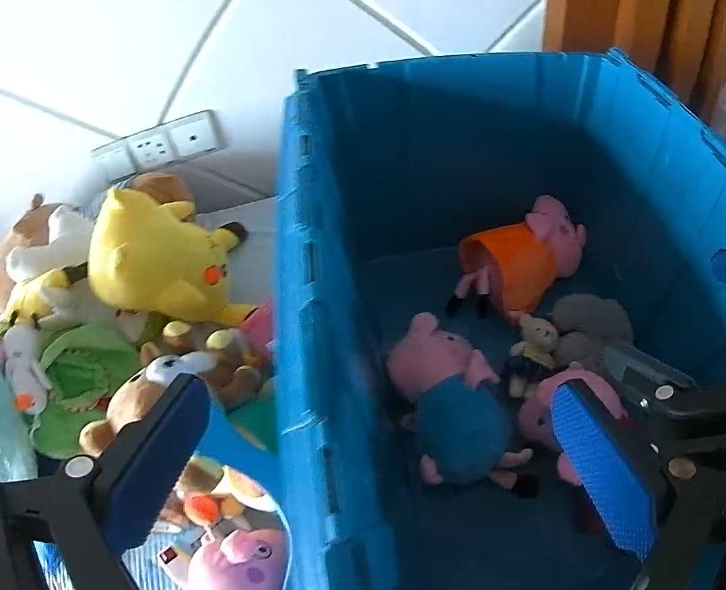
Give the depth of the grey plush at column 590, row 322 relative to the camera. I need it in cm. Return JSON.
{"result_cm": 44.0}
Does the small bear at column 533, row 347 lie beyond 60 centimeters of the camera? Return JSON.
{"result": false}
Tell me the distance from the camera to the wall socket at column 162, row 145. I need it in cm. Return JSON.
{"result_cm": 64.9}
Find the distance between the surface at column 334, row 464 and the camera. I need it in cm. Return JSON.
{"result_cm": 16.6}
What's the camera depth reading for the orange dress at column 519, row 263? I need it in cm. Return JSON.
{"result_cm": 47.9}
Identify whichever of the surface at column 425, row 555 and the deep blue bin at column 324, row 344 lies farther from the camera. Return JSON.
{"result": "surface at column 425, row 555"}
